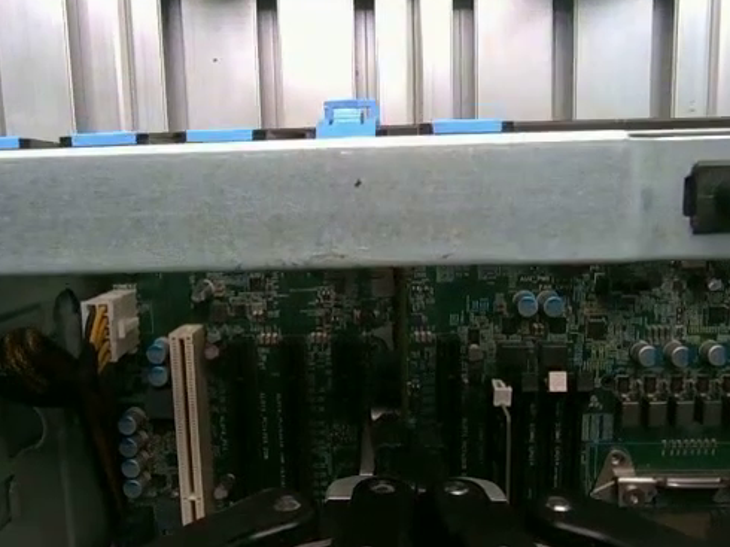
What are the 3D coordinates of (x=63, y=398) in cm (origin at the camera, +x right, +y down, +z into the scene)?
(-9.3, 3.8, 18.1)

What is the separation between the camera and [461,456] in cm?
23.7

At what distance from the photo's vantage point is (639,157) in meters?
0.073

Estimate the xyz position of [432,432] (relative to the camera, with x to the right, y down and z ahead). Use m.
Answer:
(0.027, 0.063, 0.235)

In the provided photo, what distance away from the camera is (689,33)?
0.749 ft

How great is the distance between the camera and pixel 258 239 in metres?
0.077

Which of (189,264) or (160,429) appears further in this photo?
(160,429)

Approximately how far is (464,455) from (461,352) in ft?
0.140

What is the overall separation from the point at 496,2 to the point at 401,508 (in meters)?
0.203

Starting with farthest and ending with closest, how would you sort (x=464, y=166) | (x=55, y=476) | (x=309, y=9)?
(x=309, y=9) > (x=55, y=476) > (x=464, y=166)

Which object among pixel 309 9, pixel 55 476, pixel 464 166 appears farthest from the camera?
pixel 309 9

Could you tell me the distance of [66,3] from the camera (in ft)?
0.784

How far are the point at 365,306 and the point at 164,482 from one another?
0.372 ft

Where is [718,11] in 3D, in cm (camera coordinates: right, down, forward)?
(14.1, -10.4, 22.6)

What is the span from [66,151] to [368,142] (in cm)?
4.0

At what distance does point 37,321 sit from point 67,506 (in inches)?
2.85

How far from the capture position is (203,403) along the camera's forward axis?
237 mm

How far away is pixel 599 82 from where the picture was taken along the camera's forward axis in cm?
23.3

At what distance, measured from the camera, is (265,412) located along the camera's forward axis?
241 mm

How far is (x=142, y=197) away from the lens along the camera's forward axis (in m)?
0.077

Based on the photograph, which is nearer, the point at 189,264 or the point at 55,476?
the point at 189,264

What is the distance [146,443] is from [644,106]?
0.810 feet
